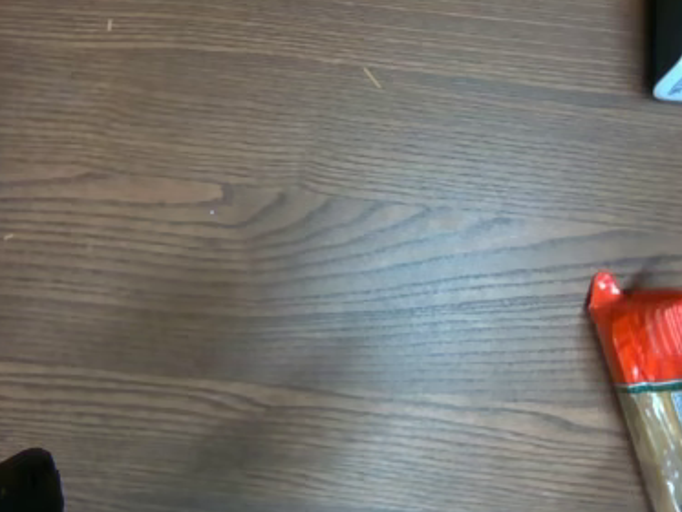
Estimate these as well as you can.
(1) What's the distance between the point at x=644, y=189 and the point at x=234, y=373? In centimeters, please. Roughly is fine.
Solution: approx 30 cm
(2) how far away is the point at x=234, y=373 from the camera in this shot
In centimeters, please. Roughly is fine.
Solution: About 37 cm from the camera.
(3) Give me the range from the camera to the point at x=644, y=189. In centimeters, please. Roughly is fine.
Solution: It's 40 cm away.
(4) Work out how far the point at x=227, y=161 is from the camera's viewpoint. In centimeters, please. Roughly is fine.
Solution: The point at x=227, y=161 sits about 39 cm away.
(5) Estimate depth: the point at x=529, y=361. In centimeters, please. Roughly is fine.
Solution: It's 38 cm away.
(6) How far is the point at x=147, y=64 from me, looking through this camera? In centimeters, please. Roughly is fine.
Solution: Its depth is about 40 cm.
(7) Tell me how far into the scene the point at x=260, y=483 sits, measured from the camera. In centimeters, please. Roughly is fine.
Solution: Around 37 cm.
